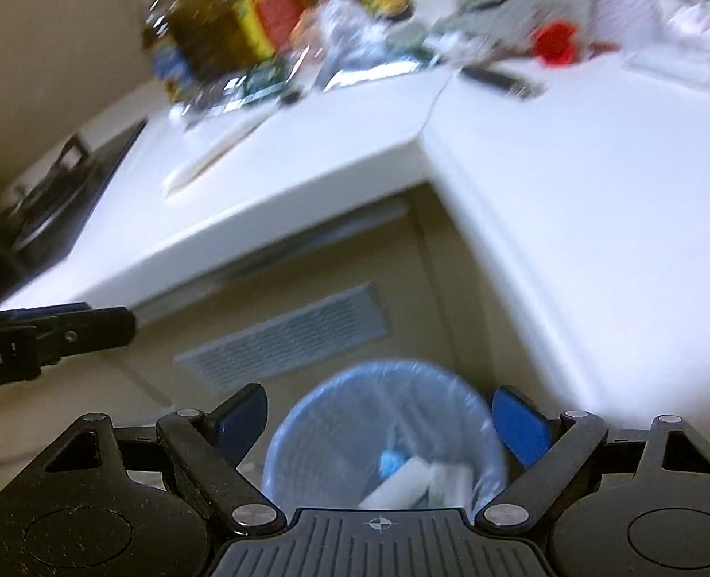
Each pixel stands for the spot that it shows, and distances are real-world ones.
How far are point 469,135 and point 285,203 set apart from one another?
138 mm

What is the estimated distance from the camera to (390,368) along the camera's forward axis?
454 millimetres

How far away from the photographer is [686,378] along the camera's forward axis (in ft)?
0.387

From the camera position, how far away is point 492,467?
0.344m

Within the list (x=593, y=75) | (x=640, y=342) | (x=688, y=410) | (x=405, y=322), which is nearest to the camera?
(x=688, y=410)

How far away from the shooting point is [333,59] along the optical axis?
0.424m

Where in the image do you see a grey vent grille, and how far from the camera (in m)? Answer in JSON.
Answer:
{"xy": [289, 345], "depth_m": 0.443}

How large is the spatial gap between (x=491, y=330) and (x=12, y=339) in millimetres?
450

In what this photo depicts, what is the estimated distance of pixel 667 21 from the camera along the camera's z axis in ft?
0.826

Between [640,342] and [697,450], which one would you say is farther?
[640,342]

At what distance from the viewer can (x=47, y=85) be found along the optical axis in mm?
667

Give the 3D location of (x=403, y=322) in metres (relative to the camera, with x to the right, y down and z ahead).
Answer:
(0.051, 0.035, 0.448)

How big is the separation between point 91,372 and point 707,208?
562 mm

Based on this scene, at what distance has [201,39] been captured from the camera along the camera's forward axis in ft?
1.617

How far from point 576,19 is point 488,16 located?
3.11 inches

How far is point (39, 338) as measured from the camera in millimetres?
132

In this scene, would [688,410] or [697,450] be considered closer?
[697,450]

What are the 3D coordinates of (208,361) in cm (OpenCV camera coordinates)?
(-15.8, 7.8, 44.1)
